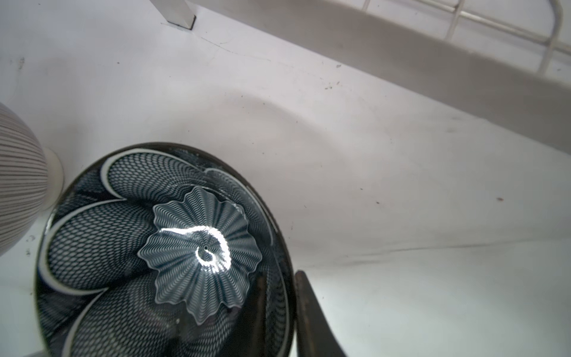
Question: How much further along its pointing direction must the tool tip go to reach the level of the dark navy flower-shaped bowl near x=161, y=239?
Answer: 32mm

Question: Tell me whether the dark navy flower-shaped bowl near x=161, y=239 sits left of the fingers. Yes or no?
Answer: Yes

